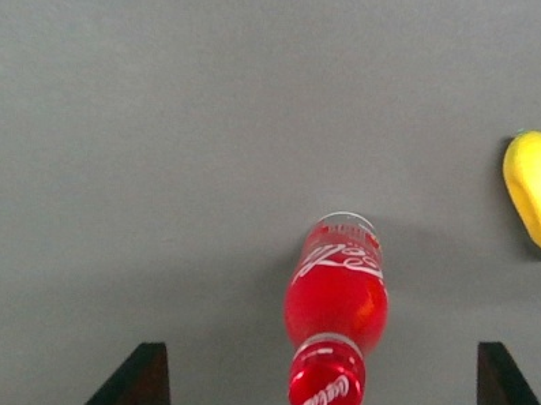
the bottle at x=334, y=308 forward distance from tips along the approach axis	6.6 cm
